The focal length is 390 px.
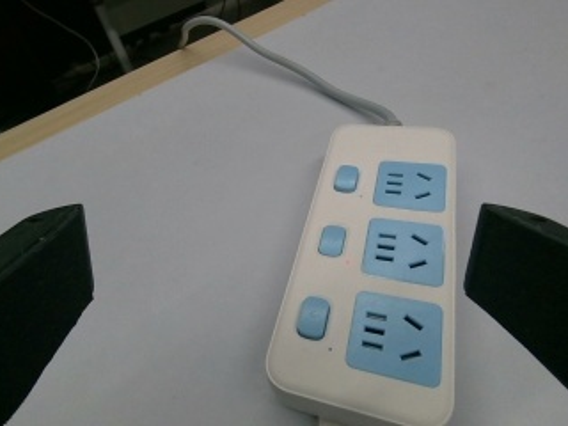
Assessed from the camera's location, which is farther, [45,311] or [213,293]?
[213,293]

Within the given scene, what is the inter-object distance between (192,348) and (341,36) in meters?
0.323

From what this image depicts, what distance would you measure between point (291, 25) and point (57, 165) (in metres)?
0.276

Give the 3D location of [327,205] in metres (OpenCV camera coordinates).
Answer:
(0.023, -0.004, 0.209)

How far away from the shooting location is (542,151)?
0.825ft

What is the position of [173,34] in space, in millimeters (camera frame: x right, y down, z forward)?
(-517, -830, 1748)

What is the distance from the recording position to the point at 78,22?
59.23 inches

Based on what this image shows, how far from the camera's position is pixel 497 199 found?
23.2 centimetres

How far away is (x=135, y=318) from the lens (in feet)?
0.692

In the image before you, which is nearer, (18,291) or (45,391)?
(18,291)

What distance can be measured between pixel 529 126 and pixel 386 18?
0.195 meters

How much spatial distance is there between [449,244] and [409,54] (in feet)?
0.732

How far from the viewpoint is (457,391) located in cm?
17.0

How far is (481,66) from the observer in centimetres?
31.7

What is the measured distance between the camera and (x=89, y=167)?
30.6cm

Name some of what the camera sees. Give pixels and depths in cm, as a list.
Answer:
- power strip (377, 274): 17.7 cm

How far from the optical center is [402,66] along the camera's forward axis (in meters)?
0.333

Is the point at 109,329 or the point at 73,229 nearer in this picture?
the point at 73,229
